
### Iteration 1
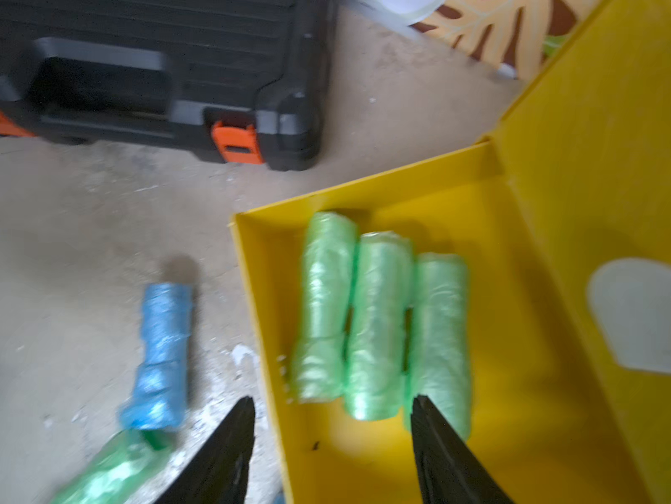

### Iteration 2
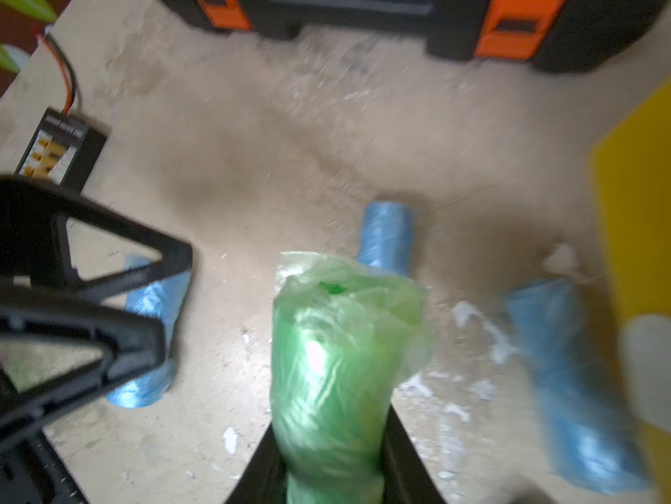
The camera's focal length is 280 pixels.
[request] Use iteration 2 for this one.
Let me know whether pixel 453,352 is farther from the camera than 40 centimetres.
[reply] No.
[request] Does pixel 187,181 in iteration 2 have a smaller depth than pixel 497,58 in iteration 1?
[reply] Yes.
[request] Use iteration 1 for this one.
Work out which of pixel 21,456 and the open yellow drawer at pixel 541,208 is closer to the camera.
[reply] The open yellow drawer at pixel 541,208.
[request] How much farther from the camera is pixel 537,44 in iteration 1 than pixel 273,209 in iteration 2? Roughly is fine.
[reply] 9 centimetres.
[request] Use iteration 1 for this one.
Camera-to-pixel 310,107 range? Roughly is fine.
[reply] 24 centimetres.
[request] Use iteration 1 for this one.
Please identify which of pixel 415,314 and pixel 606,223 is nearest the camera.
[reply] Pixel 606,223.
